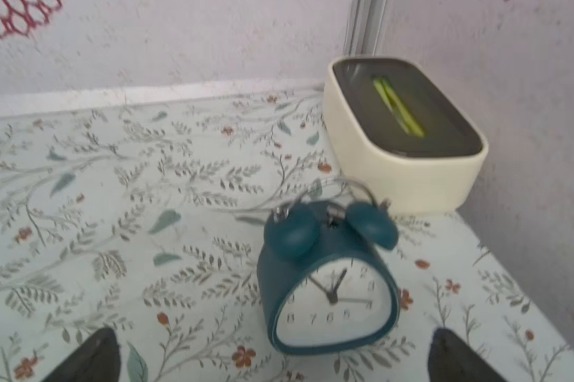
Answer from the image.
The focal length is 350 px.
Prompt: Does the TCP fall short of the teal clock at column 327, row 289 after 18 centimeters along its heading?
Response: no

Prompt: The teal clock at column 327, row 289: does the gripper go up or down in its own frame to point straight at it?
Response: down

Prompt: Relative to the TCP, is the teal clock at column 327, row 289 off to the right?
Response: yes

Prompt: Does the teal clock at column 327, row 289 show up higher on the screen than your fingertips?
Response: yes

